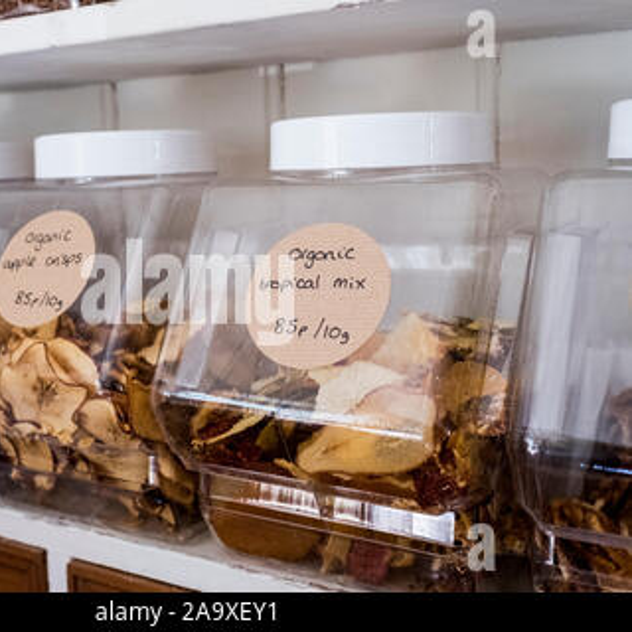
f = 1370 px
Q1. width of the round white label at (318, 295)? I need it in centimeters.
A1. 6.3 centimeters

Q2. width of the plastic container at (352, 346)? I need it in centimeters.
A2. 16.1 centimeters

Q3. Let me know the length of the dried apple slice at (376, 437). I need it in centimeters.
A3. 6.5 centimeters

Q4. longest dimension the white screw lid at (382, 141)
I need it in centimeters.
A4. 10.9 centimeters

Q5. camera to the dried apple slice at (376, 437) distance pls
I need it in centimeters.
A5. 61.8 centimeters

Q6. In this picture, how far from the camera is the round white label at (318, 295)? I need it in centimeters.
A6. 65.4 centimeters

